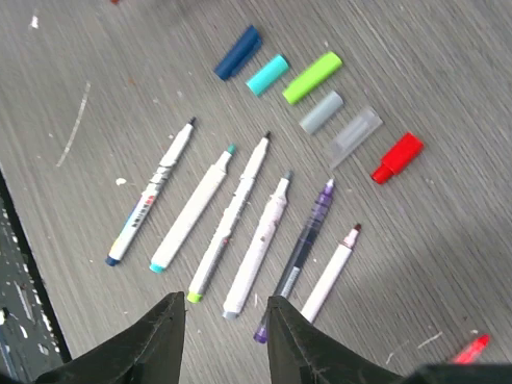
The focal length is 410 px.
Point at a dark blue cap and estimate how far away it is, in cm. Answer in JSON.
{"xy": [249, 44], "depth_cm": 28.9}
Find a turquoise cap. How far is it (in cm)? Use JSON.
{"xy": [274, 70], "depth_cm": 28.2}
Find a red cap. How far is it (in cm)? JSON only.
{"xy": [406, 150], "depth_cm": 24.5}
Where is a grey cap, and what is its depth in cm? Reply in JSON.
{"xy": [330, 104], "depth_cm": 26.6}
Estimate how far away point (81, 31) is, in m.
0.36
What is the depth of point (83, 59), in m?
0.36
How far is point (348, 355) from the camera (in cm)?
8.9
